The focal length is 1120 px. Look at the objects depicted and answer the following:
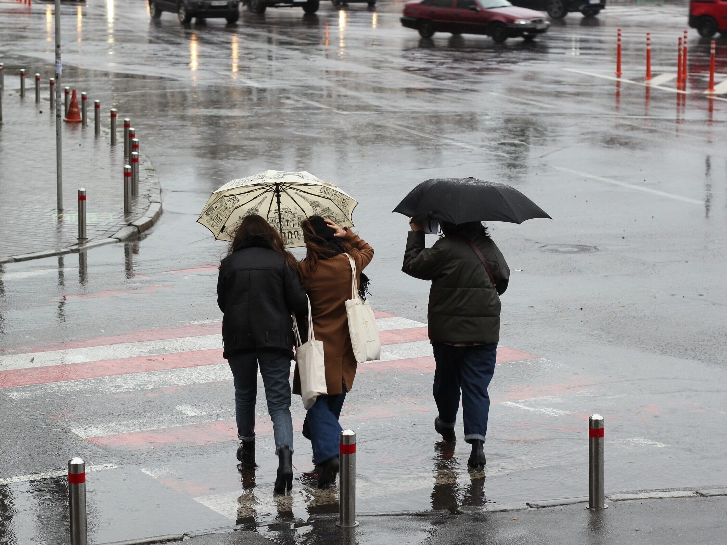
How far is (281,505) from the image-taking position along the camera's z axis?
6.57m

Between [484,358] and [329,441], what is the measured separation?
1.20m

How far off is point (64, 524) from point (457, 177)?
12782 mm

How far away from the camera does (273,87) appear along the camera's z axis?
28.7 metres

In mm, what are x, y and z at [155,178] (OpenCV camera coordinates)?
(-3297, -1495, 17781)

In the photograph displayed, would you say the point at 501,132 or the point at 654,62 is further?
the point at 654,62

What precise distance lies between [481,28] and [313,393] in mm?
35444

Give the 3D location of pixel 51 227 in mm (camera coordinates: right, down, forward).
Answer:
(-4028, -583, 14484)

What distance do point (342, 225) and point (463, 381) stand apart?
131 cm

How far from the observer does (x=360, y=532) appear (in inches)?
238

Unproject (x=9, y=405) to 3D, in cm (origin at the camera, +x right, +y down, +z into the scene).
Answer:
(-258, 97, 820)

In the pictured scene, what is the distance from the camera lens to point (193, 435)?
7734 mm

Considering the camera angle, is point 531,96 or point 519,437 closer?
point 519,437

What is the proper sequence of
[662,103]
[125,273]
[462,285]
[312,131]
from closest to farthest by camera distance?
[462,285], [125,273], [312,131], [662,103]

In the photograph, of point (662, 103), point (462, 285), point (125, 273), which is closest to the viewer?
point (462, 285)

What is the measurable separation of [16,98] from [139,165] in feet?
32.8

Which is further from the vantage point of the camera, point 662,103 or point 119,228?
point 662,103

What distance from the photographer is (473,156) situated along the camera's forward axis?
19.7 meters

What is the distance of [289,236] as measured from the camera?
720 cm

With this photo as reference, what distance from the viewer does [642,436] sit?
7.84 metres

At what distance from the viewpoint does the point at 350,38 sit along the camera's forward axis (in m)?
42.1

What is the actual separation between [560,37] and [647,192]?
2756cm

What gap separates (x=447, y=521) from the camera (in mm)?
6293
